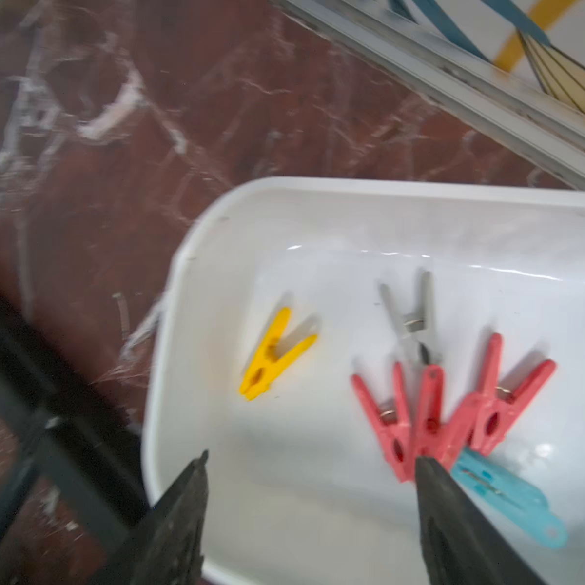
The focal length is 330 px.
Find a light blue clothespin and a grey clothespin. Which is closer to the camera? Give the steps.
Light blue clothespin: at (508, 494), depth ≈ 15.5 cm
Grey clothespin: at (411, 320), depth ≈ 18.2 cm
Depths: 15.5 < 18.2
Answer: light blue clothespin
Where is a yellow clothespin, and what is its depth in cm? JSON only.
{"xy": [275, 362], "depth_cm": 19.5}
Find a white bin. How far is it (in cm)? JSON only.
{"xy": [305, 184], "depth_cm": 14.3}
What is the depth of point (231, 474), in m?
0.183
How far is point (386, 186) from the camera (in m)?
0.134
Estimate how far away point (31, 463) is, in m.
0.208
